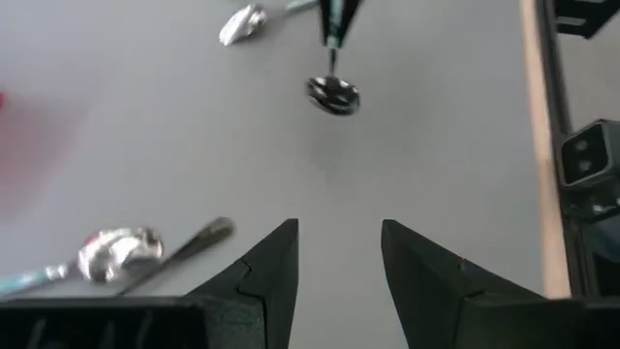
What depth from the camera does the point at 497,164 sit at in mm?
281

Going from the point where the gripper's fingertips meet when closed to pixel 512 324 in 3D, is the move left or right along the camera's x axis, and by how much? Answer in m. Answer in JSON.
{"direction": "right", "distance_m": 0.020}

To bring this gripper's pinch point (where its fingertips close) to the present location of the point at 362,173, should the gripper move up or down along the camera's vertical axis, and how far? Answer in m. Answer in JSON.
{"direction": "up", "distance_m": 0.023}

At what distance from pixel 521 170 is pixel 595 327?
28.9 centimetres

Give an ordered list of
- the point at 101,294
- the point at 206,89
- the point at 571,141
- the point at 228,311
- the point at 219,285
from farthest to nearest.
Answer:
1. the point at 206,89
2. the point at 571,141
3. the point at 101,294
4. the point at 219,285
5. the point at 228,311

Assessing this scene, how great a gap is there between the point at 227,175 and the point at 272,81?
11.1 cm

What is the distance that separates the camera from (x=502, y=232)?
0.840 feet

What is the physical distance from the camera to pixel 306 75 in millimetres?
324

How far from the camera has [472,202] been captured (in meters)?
0.266

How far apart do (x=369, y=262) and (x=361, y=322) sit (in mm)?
44

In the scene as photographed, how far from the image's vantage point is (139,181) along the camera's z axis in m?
0.276

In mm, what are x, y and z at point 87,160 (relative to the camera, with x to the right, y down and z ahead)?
(-206, -16, 285)

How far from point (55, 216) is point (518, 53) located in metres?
0.475

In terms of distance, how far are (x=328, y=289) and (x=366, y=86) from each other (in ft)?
0.650

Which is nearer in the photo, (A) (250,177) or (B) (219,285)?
(B) (219,285)

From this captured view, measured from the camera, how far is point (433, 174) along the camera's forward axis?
10.92 inches

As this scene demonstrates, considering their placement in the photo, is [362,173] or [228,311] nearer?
[228,311]

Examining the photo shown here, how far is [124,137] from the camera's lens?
29.4cm

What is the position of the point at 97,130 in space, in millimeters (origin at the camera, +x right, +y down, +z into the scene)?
(-206, -45, 298)

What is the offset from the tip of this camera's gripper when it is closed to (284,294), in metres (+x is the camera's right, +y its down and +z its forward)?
(-0.017, 0.009, -0.033)

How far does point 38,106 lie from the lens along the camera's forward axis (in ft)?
1.015

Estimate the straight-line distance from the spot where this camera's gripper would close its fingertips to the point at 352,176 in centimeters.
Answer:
17.0

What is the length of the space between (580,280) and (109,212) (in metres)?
0.384

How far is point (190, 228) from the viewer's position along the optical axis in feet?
0.849

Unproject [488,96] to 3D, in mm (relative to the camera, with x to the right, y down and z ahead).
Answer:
(176, -81, 312)

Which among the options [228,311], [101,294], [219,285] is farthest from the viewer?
[101,294]

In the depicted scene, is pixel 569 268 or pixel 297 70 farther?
pixel 297 70
